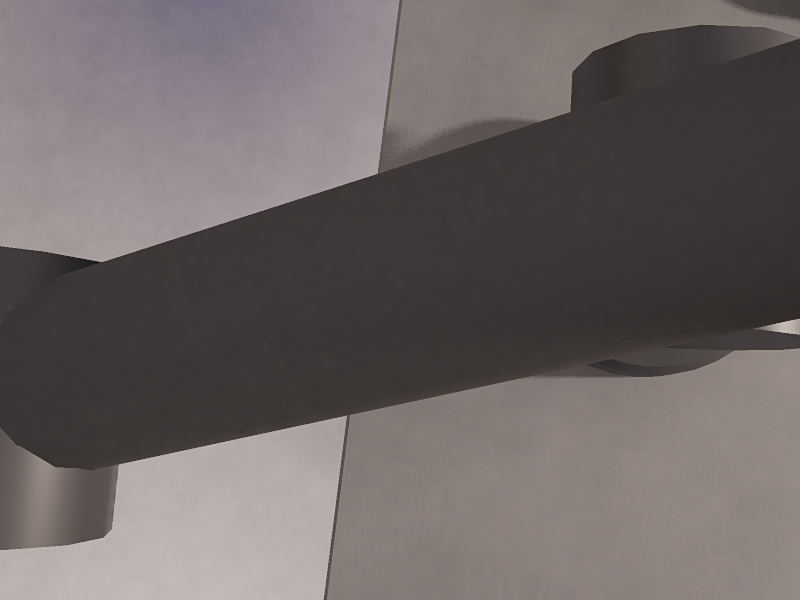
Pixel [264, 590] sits 1284 millimeters from the camera.
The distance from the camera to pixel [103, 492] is 359 millimeters.
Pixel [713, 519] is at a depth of 452 millimeters.
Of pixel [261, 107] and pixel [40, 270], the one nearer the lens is pixel [40, 270].
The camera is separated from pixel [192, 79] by 1391 millimeters.
